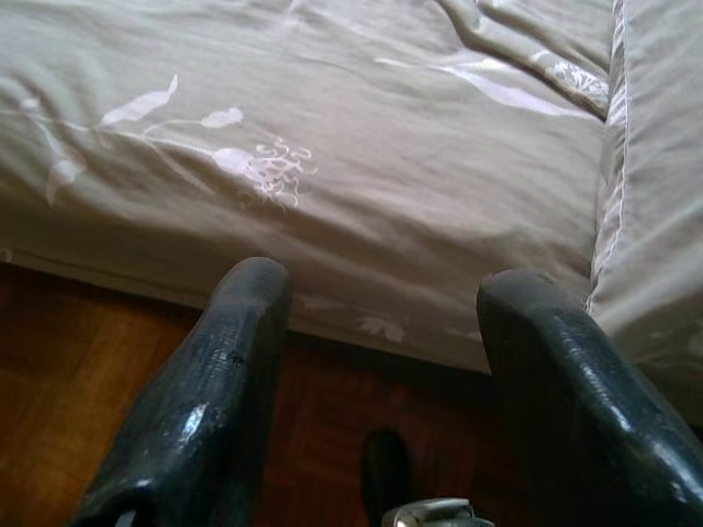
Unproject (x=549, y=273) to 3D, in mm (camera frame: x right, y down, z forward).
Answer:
(140, 9, 308)

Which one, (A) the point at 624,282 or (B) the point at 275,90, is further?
(B) the point at 275,90

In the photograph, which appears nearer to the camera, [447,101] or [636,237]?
[636,237]

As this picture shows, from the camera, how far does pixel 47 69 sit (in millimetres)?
360

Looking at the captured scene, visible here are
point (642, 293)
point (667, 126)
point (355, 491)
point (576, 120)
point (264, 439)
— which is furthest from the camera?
point (355, 491)

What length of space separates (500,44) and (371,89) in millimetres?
123

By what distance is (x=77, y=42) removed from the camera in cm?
36.9

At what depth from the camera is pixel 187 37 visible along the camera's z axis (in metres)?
0.371

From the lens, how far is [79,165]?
1.140 feet

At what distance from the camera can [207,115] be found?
0.347 m

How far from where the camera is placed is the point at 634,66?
0.335 meters

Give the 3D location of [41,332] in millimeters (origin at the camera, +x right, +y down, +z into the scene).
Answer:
(-572, 133, 809)

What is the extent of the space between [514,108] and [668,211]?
0.488ft

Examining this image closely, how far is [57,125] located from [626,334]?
42.8cm

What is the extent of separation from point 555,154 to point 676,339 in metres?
0.165

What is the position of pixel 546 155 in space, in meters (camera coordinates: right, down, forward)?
(0.150, -0.081, 0.335)

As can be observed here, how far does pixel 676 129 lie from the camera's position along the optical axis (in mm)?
277

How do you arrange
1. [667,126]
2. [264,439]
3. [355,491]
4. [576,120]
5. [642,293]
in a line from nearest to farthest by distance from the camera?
[264,439], [642,293], [667,126], [576,120], [355,491]

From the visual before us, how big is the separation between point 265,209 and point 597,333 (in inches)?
11.34

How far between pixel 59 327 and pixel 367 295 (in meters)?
0.720

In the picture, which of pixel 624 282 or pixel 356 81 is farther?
pixel 356 81

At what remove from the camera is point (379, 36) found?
37.6cm

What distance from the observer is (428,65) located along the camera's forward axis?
0.367 m
